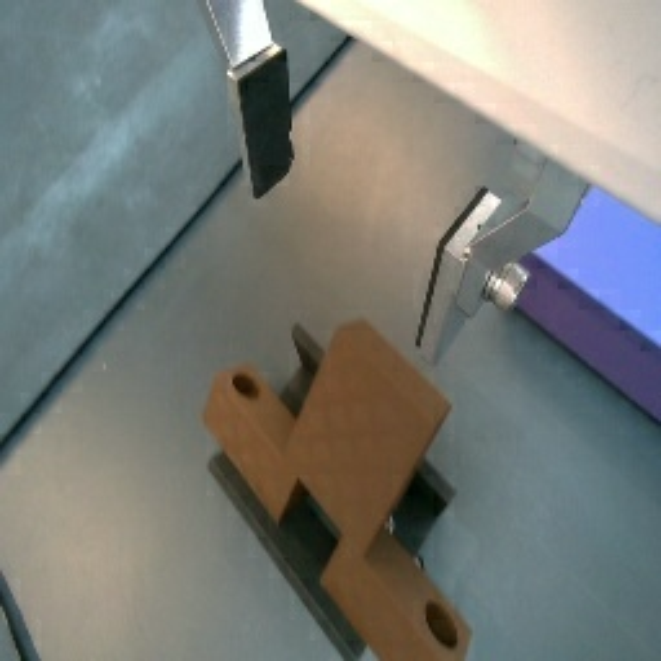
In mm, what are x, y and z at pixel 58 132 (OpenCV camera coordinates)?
(-201, -112, 303)

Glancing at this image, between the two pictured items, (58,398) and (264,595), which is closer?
(264,595)

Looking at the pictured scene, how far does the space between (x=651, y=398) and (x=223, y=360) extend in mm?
286

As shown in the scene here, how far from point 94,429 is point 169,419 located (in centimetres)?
6.0

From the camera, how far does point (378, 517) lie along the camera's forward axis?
20.0 cm

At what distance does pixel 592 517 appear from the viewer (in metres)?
0.24

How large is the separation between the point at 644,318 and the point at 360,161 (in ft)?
0.73

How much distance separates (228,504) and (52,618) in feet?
0.42

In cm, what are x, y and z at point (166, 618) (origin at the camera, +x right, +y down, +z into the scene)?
(-10.1, 13.9, 25.7)

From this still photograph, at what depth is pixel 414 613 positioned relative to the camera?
0.20 m

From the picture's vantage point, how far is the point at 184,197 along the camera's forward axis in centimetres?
34.4

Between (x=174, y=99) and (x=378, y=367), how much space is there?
259 millimetres

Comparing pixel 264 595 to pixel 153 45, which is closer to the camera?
pixel 264 595

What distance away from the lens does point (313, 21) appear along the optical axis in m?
0.38

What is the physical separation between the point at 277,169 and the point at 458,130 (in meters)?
0.24

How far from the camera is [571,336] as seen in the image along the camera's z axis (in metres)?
0.27

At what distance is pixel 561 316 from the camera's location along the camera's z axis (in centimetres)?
26.1

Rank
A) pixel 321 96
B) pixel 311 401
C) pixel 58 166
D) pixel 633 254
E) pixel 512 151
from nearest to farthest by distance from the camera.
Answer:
pixel 311 401, pixel 633 254, pixel 58 166, pixel 512 151, pixel 321 96

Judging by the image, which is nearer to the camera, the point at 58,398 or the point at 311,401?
the point at 311,401

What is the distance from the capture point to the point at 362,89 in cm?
37.9

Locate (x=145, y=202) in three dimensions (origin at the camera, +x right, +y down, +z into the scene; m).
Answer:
(-0.147, -0.079, 0.332)

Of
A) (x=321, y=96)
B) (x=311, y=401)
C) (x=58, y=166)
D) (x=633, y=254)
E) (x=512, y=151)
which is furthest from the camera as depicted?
(x=321, y=96)

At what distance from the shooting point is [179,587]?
10.30 inches
